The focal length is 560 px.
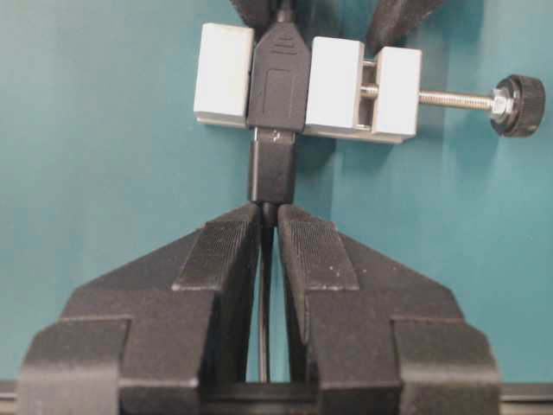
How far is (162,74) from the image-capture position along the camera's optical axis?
0.621 ft

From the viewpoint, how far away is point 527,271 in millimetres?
203

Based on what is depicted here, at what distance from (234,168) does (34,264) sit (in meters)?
0.073

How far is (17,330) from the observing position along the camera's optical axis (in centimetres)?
18.4

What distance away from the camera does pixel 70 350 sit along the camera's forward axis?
0.071m

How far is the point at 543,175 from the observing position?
7.94 inches

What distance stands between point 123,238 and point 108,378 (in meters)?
0.125

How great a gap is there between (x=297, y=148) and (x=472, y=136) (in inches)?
2.46

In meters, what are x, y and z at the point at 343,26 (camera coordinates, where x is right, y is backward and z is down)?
(0.024, -0.195, -0.066)

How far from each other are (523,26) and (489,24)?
0.041 feet

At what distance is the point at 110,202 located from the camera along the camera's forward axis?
0.616 feet

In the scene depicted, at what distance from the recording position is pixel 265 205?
0.182m

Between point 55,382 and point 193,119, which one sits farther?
point 193,119

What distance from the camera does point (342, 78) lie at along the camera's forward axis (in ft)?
0.568

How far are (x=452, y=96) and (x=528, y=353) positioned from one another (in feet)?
0.322

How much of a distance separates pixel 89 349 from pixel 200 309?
0.017 m

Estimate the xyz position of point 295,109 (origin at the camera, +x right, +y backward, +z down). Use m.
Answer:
(0.007, -0.174, -0.033)

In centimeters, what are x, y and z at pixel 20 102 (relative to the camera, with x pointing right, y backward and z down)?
(-8.3, -18.4, -3.7)

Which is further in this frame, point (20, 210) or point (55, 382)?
point (20, 210)

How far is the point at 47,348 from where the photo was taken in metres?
0.071

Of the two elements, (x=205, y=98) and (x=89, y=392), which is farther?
(x=205, y=98)
